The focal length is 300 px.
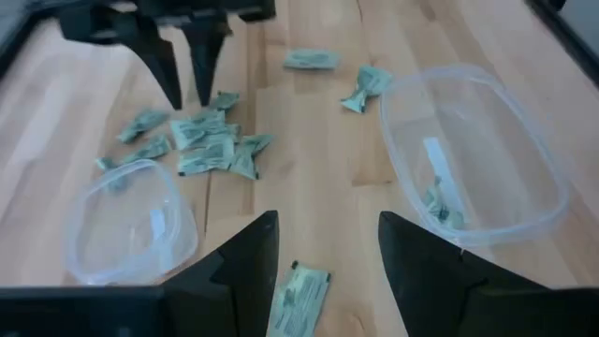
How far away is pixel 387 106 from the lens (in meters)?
0.300

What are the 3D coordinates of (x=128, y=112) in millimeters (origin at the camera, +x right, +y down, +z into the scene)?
(-210, -71, 364)

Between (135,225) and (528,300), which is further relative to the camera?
(135,225)

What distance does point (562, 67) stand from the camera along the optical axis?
28.7 cm

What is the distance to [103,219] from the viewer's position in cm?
29.0

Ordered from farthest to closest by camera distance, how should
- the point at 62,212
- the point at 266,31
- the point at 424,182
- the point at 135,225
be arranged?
1. the point at 266,31
2. the point at 62,212
3. the point at 135,225
4. the point at 424,182

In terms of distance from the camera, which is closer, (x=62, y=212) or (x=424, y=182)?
(x=424, y=182)

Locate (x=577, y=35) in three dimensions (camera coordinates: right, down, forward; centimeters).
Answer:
(27.7, -13.7, 30.3)

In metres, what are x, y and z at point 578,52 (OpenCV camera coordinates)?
(0.268, -0.115, 0.291)

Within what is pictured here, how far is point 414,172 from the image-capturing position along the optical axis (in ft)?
0.844

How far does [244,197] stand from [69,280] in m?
0.169

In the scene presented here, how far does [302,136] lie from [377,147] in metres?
0.073

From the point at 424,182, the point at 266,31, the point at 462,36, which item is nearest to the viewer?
the point at 424,182

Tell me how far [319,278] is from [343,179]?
0.286 ft

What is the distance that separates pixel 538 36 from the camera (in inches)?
12.33

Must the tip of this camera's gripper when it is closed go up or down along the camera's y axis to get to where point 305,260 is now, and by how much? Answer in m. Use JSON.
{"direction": "down", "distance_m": 0.050}

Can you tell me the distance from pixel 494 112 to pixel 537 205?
3.66 inches

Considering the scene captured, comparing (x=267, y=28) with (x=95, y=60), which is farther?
(x=95, y=60)

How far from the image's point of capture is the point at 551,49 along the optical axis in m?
0.301

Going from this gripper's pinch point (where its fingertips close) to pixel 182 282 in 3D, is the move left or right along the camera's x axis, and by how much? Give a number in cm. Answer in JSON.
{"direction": "left", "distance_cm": 3.3}

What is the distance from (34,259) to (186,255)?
159 millimetres

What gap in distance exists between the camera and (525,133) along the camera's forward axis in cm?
25.9

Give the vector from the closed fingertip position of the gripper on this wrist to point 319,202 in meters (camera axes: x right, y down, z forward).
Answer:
(0.005, 0.008, 0.150)

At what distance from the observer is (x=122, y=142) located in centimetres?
34.0

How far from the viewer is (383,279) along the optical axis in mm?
219

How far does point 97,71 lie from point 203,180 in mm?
273

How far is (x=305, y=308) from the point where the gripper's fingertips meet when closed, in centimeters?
13.2
